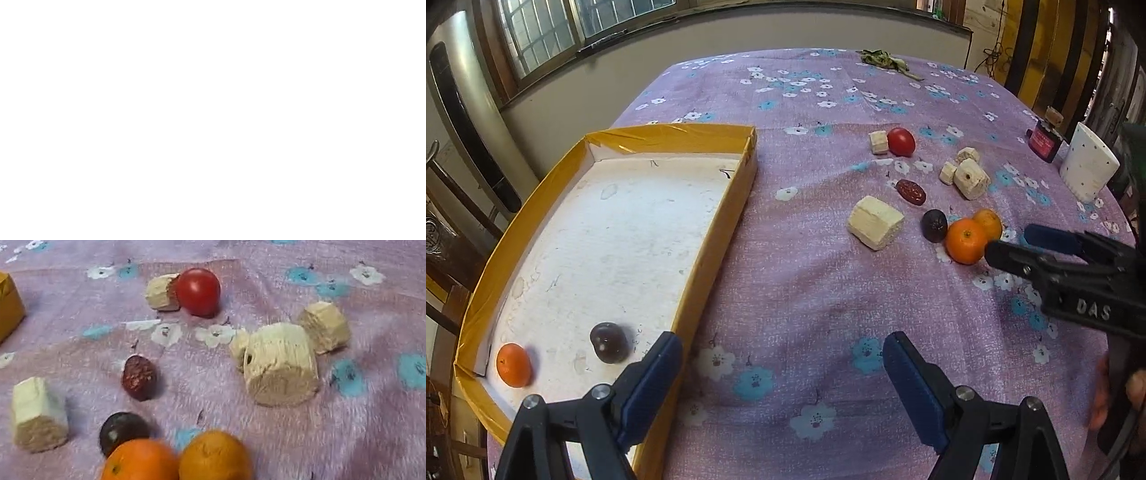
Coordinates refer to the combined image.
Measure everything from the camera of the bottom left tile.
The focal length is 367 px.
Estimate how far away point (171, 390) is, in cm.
19.6
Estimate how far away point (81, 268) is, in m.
0.312
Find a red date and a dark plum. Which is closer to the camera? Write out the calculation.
Red date: pixel (140, 377), depth ≈ 18.9 cm
Dark plum: pixel (122, 433), depth ≈ 16.5 cm
Compare the depths: 16.5 < 18.9
Closer: dark plum
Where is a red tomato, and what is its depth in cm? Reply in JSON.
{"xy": [198, 291], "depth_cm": 21.6}
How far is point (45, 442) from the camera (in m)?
0.184
